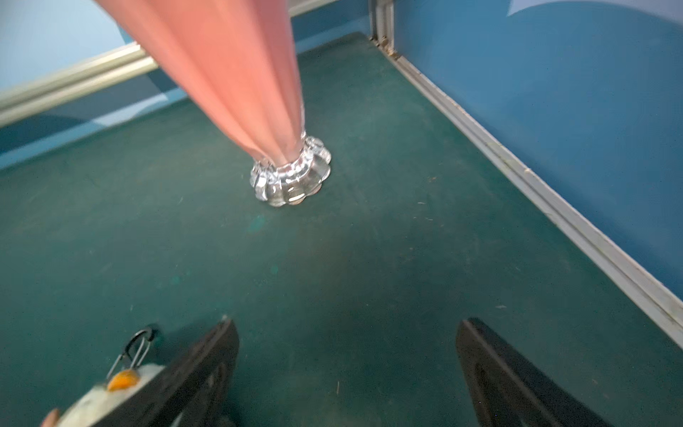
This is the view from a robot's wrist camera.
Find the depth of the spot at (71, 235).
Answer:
11.4 inches
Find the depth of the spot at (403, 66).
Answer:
16.2 inches
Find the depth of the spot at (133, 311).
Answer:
8.6 inches
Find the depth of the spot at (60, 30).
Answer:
11.9 inches
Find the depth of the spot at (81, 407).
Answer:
5.1 inches
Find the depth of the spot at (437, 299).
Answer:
7.1 inches
